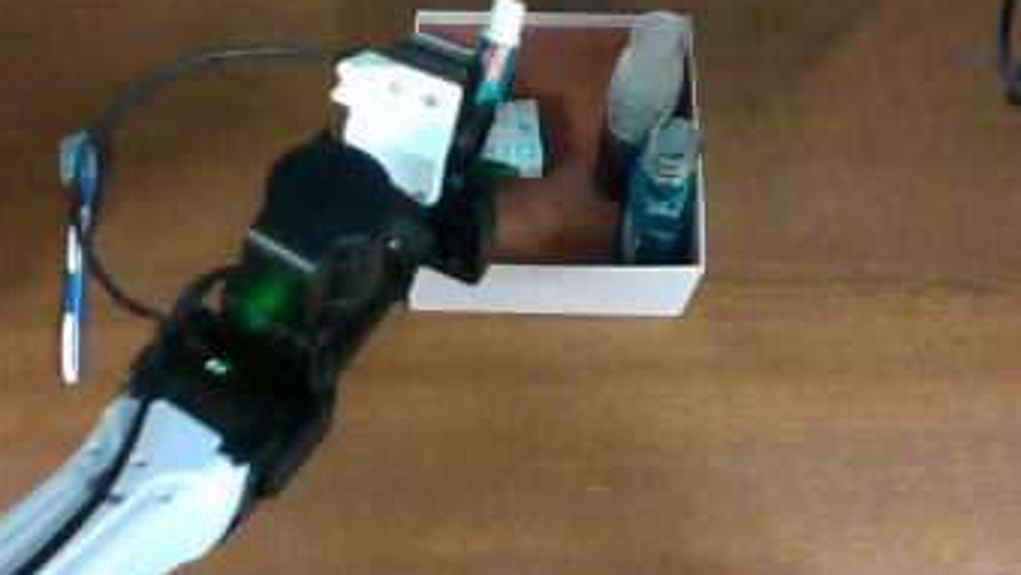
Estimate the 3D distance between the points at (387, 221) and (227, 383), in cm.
10.1
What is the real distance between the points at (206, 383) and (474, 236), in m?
0.167
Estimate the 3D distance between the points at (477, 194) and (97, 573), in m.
0.268
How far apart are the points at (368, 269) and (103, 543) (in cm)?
16.3
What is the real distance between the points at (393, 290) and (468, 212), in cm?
5.5
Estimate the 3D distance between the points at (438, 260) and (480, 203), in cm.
5.9
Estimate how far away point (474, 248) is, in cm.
69.7
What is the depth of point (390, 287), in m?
0.662
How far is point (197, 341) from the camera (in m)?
0.614
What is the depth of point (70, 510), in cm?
51.4
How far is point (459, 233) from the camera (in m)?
0.695
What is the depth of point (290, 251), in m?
0.561
